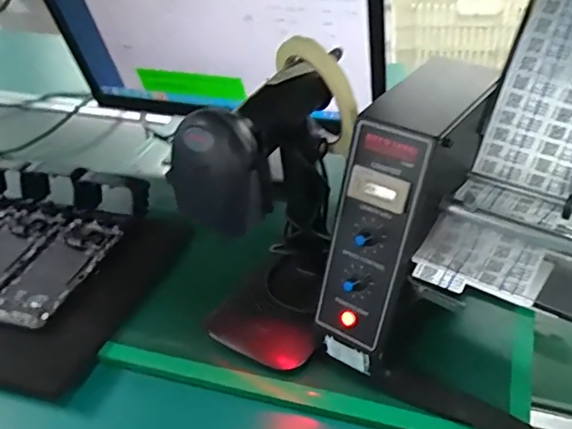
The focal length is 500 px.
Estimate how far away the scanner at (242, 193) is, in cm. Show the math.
Edges: (291, 56), (277, 371)
Real size ≈ 28.6 cm
Size in the image = √((291 − 277)² + (371 − 56)²) = 315 px
Distance = focal length × real size / size in the image = 500 × 28.6 / 315 = 45.4 cm
